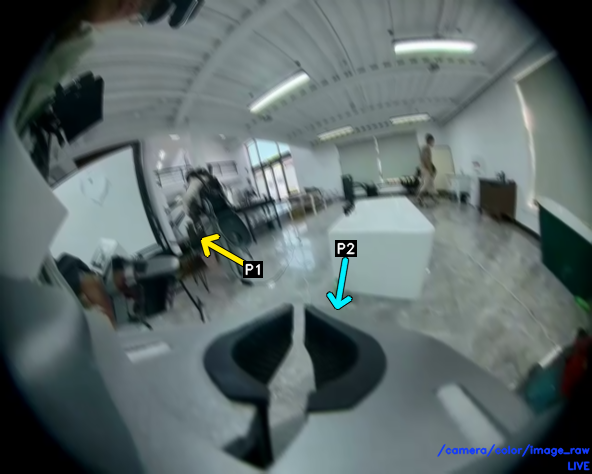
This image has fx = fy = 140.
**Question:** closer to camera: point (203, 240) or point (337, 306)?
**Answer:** Point (337, 306) is closest.

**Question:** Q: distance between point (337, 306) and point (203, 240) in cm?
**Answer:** About 275 cm.

